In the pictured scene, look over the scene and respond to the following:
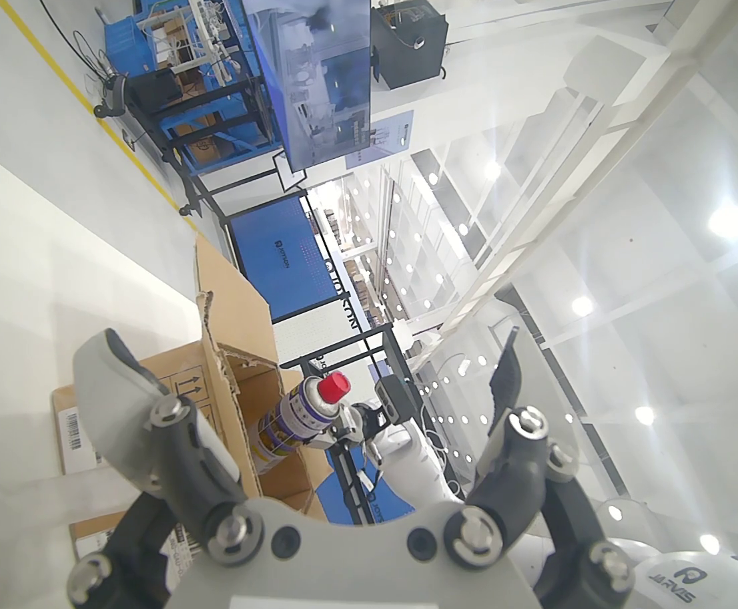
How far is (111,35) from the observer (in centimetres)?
240.7

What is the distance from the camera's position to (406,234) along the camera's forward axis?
6.121m

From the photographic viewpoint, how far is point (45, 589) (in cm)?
19.6

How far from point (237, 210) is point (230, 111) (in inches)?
56.20

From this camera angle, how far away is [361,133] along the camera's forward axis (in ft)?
10.345

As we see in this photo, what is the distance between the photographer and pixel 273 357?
1.821ft

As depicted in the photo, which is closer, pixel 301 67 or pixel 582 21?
pixel 301 67

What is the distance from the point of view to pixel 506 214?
5.182 m

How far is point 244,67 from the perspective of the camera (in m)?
2.847

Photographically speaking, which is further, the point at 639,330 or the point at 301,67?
the point at 639,330

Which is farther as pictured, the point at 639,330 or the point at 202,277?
the point at 639,330

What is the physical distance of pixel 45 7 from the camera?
5.129ft

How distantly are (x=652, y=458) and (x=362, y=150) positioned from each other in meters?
5.771

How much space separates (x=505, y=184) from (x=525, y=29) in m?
1.967

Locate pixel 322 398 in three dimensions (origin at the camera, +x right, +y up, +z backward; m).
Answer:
(-0.056, -0.114, -0.381)

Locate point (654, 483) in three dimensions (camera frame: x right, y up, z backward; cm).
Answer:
(420.0, -260.6, -443.2)

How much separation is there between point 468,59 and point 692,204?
328.0 cm

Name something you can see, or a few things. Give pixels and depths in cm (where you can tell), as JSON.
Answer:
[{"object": "box", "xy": [235, 366]}, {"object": "can", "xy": [301, 414], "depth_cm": 37.5}]
